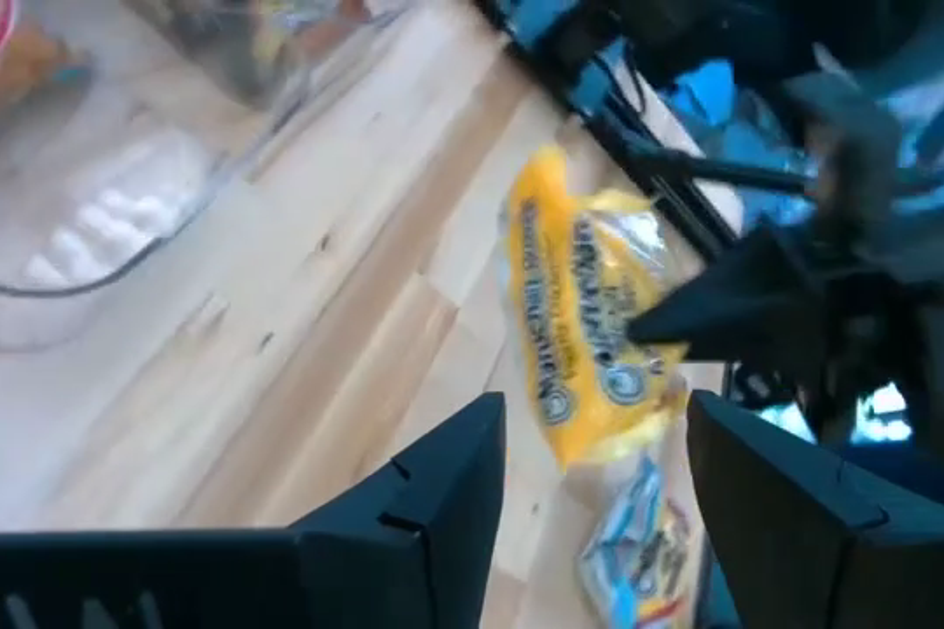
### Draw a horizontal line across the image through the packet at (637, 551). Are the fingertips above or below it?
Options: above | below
above

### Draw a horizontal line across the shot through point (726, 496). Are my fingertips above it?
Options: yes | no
yes

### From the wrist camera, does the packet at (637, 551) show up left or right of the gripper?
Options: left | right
right

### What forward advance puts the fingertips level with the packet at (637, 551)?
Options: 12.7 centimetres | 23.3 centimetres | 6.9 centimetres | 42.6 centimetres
23.3 centimetres

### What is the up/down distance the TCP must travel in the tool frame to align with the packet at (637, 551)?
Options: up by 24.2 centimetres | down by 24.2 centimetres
down by 24.2 centimetres

